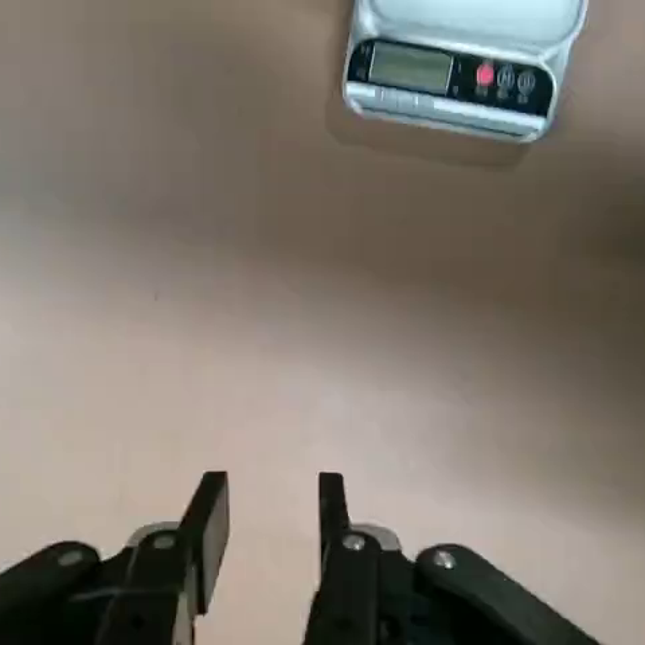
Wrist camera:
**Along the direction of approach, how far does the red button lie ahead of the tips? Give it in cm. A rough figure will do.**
The forward offset of the red button from the gripper's fingertips along the approach axis is 23 centimeters.

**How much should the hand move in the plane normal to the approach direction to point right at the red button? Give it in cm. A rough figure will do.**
Lining up the fingers on the red button means moving them 13 centimeters right and 20 centimeters up.

